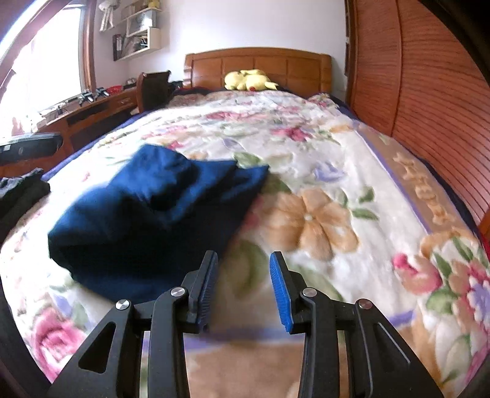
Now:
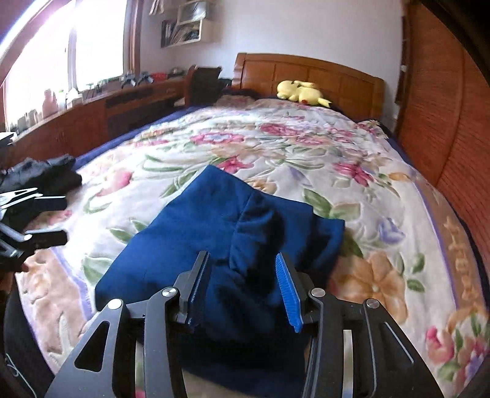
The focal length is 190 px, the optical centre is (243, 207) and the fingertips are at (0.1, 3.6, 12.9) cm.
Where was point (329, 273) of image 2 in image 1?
[249, 207]
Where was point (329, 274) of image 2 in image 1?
[249, 208]
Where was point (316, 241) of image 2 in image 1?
[229, 180]
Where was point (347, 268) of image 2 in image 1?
[271, 203]
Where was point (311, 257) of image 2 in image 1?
[221, 190]
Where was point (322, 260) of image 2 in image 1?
[235, 194]
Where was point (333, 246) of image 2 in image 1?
[249, 183]
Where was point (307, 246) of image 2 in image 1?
[217, 183]
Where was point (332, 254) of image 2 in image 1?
[248, 189]
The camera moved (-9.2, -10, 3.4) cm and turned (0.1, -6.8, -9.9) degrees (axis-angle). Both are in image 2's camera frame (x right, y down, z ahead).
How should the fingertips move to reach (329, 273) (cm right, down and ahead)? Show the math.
Match in image 1: (249, 207)
Lens distortion: too large to triangulate
Depth by eye ≈ 26.1 cm
Right of the camera ≈ 13.3 cm
Down from the camera ≈ 10.3 cm
From the fingertips = (right, down, depth) − fingertips = (13.3, 10.3, 26.1) − (0.1, 3.6, 12.9) = (13.2, 6.7, 13.2) cm
Between the fingers? no
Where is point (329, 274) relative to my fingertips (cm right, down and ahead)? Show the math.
Match in image 1: (249, 208)
Lens distortion: too large to triangulate
Depth by eye ≈ 26.1 cm
Right of the camera ≈ 13.4 cm
Down from the camera ≈ 10.5 cm
From the fingertips = (right, down, depth) − fingertips = (13.4, 10.5, 26.1) − (0.1, 3.6, 12.9) = (13.3, 6.9, 13.2) cm
Between the fingers? no
